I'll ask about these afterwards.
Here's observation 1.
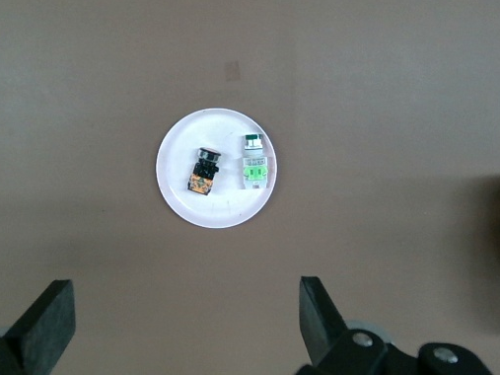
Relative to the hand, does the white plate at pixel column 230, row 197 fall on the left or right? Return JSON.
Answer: {"answer": "right"}
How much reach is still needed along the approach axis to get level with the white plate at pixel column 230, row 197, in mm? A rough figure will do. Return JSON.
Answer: {"answer_mm": 435}
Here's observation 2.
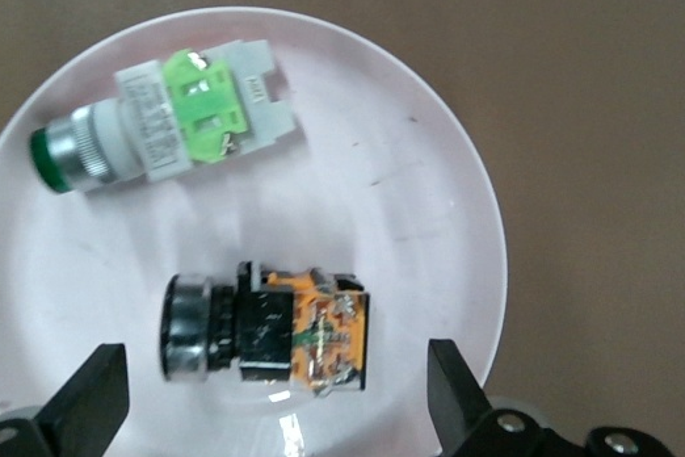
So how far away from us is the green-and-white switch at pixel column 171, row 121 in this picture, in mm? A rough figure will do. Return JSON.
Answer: {"answer_mm": 158}
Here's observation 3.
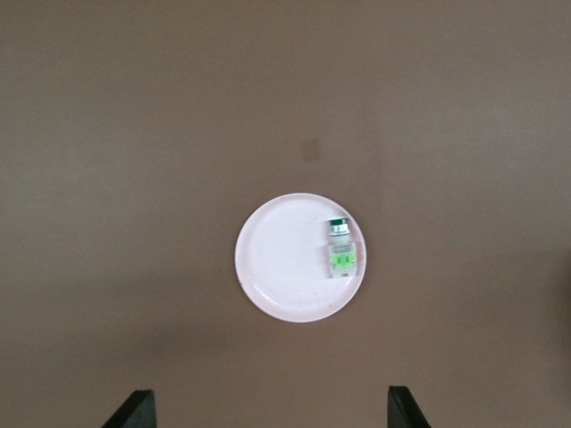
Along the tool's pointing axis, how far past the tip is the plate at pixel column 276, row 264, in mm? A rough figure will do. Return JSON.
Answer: {"answer_mm": 409}
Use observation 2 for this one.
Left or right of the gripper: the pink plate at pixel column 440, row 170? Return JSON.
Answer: {"answer": "right"}
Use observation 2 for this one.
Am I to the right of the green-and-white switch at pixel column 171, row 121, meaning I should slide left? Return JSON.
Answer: {"answer": true}
